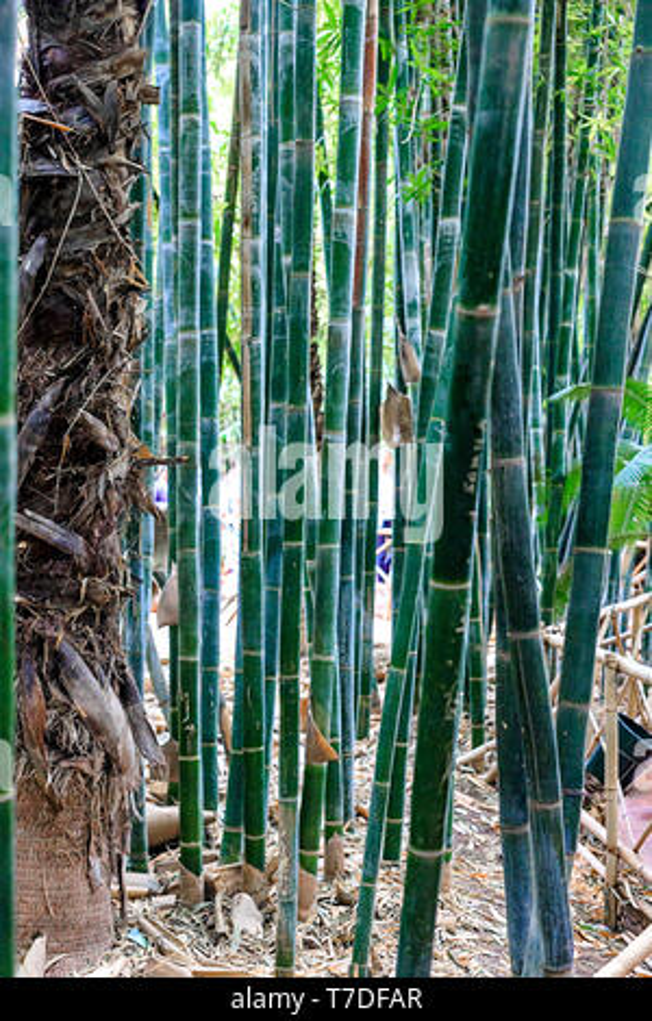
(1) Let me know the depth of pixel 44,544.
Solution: It's roughly 3.98 m from the lens.
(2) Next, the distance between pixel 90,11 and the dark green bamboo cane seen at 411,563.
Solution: ~1.59 m
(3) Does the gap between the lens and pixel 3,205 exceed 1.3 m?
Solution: Yes.
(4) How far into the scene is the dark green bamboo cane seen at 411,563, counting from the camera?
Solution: Roughly 4.01 m from the viewpoint.
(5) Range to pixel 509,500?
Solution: Roughly 3.44 m from the viewpoint.
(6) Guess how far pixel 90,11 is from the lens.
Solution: Depth: 4.02 m.
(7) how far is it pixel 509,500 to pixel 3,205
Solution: About 1.21 m, straight-line.
